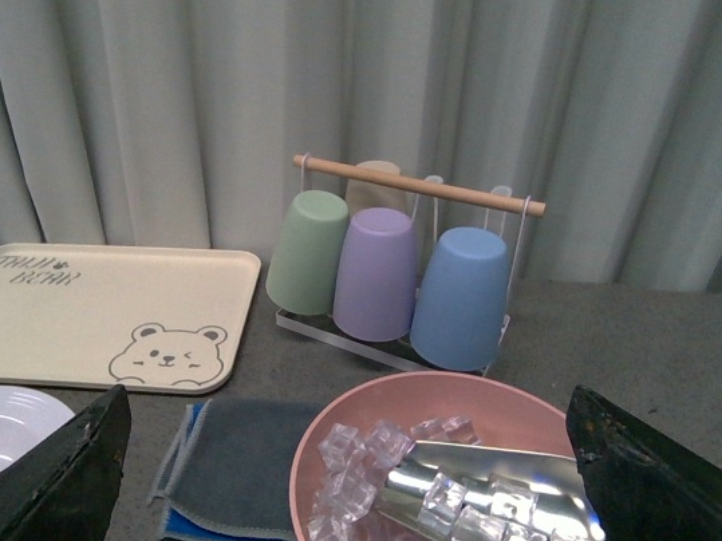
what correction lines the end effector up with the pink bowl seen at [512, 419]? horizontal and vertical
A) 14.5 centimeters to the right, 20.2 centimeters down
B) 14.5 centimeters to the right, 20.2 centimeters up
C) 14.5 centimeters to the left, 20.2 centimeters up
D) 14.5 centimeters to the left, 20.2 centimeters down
A
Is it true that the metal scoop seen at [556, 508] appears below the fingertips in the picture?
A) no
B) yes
B
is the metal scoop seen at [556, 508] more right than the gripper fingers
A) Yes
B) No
A
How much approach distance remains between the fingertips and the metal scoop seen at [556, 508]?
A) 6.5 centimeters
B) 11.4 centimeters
B
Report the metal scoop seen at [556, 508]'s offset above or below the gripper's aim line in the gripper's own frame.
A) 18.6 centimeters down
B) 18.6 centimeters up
A
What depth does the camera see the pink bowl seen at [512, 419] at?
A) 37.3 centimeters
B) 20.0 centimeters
A
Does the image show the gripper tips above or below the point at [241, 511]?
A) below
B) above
B
